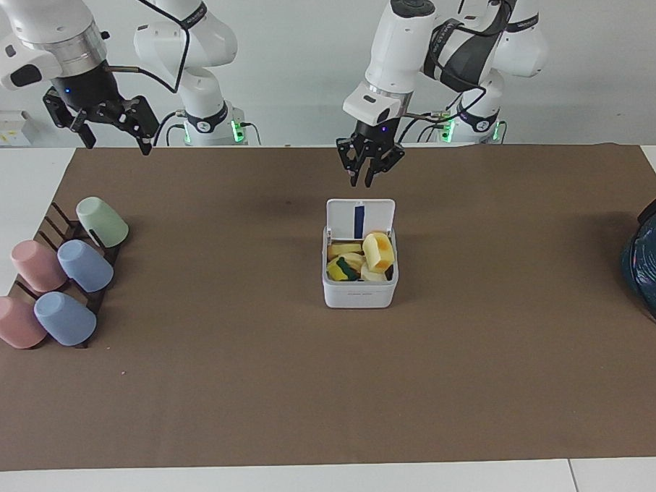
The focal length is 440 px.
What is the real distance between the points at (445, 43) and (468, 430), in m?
0.68
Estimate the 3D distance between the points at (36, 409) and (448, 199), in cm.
98.7
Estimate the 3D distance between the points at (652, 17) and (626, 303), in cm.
126.5
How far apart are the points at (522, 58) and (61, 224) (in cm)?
118.9
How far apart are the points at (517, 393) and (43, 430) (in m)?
0.88
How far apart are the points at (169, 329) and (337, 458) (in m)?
0.42
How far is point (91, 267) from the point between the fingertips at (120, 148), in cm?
32.3
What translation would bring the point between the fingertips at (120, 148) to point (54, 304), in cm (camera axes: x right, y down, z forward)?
-17.0, 26.7, 9.8
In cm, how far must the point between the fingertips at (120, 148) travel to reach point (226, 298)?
38.8
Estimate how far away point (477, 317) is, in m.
0.95
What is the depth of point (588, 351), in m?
0.91
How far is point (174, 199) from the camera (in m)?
1.12
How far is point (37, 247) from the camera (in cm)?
88.8
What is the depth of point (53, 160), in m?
1.19
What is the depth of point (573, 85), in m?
1.88
